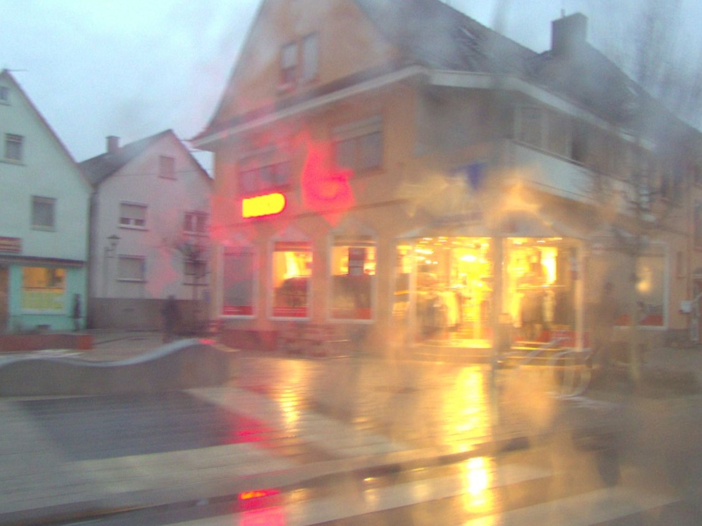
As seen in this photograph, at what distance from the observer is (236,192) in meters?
22.0

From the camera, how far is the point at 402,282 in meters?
16.4

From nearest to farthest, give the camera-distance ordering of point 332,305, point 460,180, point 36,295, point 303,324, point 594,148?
point 460,180, point 594,148, point 332,305, point 303,324, point 36,295

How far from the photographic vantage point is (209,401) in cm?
823

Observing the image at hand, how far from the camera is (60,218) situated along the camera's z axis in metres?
27.4

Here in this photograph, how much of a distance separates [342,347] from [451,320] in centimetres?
320

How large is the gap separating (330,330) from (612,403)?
32.6ft

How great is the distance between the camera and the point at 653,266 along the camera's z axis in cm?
2025

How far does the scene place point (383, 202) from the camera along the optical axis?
17.7 meters

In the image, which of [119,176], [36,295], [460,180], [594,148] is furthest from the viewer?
[119,176]

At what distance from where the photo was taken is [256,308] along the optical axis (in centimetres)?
2103

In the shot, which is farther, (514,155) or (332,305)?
(332,305)

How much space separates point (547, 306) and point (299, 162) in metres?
8.40

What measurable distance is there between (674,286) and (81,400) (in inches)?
844

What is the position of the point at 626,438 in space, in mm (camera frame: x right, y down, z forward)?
(4479, 2811, 11170)

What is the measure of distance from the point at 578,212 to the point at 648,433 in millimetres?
9366

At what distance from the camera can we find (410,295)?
16.0 m

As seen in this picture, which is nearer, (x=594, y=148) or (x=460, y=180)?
(x=460, y=180)

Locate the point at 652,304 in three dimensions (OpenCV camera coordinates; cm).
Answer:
(867, 119, 2009)

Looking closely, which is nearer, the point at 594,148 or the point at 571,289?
the point at 594,148

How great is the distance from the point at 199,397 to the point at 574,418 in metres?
5.29

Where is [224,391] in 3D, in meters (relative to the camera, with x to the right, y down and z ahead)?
(-1.83, 1.78, 8.95)

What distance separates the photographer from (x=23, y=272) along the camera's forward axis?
30.7 m
